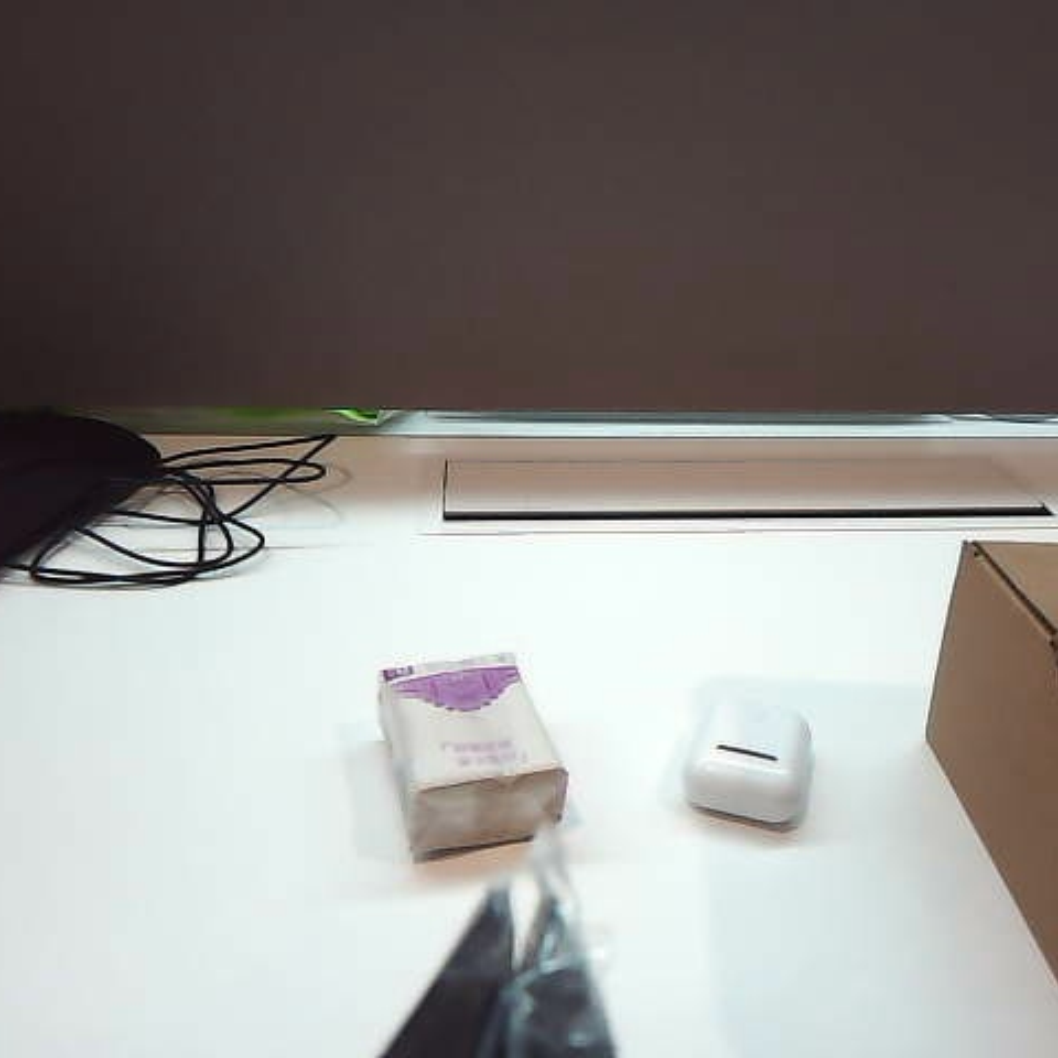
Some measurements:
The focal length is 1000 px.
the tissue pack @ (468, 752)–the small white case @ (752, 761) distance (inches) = 3.8
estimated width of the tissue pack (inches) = 2.1
